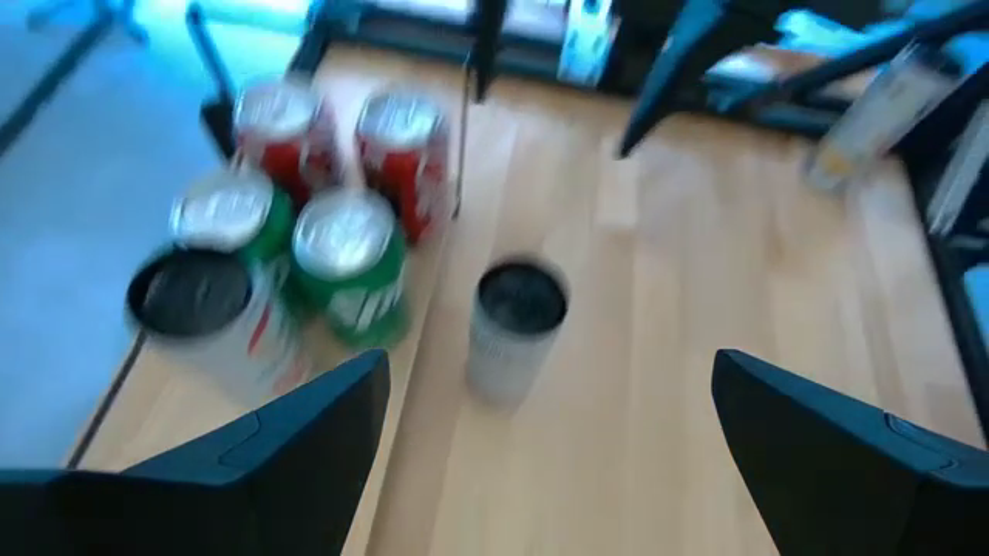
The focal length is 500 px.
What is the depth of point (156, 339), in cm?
21.7
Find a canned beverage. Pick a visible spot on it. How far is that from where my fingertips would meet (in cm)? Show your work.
Where the fingertips would meet: at (545, 370), depth ≈ 11.0 cm
Canned beverage: at (348, 246), depth ≈ 28.2 cm
Ahead = object depth − fingertip depth = 28.2 − 11.0 = 17.2 cm
Right of the fingertips ≈ -9.5 cm
Down from the fingertips ≈ -4.0 cm
Distance = √(ahead² + right² + down²) = √(17.2² + (-9.5)² + (-4.0)²) = 20.1 cm
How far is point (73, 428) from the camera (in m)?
1.12
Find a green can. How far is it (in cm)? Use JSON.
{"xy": [232, 213], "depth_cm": 28.4}
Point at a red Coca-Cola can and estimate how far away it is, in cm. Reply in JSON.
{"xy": [283, 113], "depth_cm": 32.5}
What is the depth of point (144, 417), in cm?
34.3
